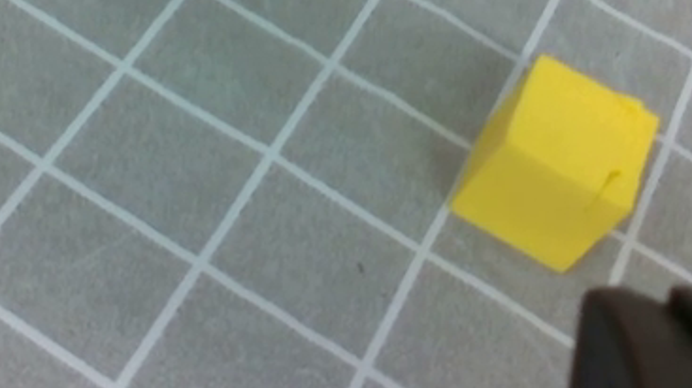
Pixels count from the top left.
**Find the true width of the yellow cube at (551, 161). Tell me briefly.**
To grasp the yellow cube at (551, 161), the gripper must open about 41 millimetres.

